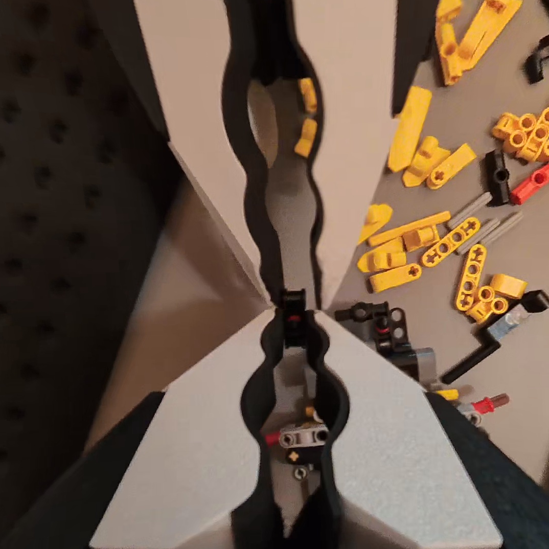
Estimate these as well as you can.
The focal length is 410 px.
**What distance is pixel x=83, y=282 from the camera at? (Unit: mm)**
197 millimetres

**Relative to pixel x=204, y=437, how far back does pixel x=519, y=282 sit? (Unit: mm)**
107 millimetres

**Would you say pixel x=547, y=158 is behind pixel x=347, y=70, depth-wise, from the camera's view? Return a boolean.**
true

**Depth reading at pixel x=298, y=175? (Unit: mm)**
213 millimetres

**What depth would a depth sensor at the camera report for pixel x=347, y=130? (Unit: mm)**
122 millimetres

